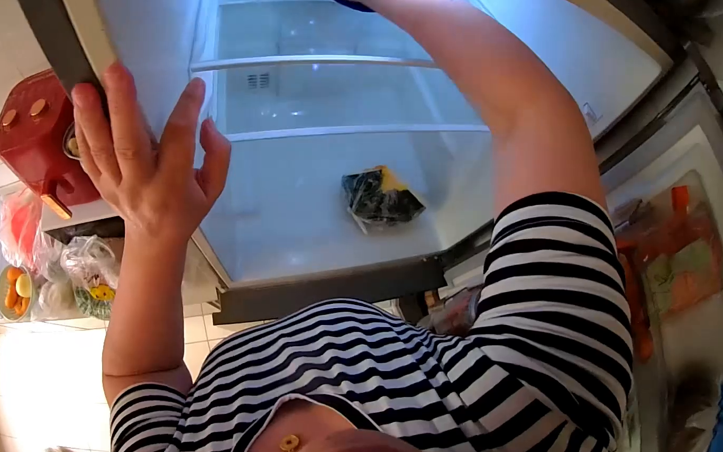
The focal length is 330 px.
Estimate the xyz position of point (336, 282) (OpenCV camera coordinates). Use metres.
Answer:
(-0.049, 0.112, 0.638)

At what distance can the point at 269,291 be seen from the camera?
24.09 inches

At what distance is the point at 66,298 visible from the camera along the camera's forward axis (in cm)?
68.6

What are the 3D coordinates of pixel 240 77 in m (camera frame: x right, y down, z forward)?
(-0.279, -0.354, 0.676)

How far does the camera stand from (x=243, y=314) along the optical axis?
0.577 meters

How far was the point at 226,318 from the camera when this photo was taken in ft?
1.915

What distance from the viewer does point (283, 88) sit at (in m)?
0.736

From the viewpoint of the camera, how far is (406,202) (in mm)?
640

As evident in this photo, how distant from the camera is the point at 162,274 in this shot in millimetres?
231

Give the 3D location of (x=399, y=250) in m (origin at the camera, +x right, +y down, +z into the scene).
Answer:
(0.098, 0.063, 0.826)

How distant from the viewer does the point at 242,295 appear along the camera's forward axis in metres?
0.602

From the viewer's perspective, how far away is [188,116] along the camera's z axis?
0.176m
